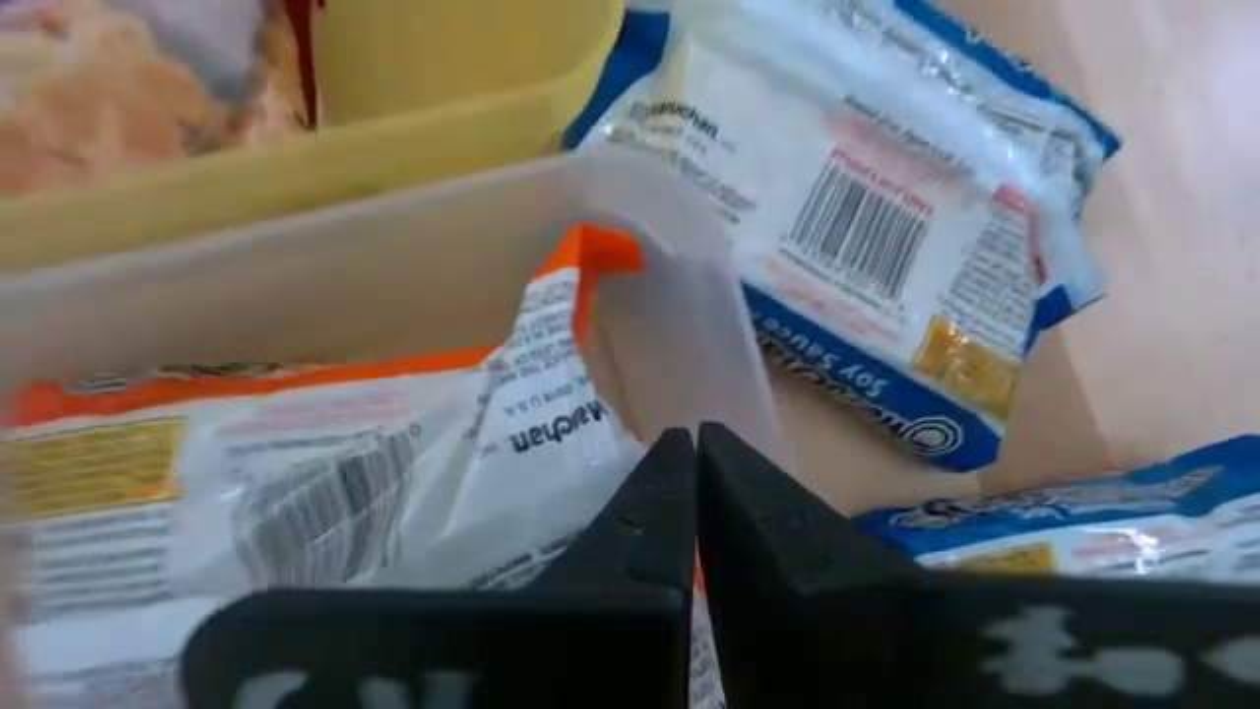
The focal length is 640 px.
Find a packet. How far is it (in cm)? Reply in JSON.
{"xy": [912, 255], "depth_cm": 15.1}
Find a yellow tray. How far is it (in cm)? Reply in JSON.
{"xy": [418, 67], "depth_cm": 14.2}
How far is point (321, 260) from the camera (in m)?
0.106
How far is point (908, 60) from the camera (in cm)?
16.1
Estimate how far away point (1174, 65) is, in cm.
22.6
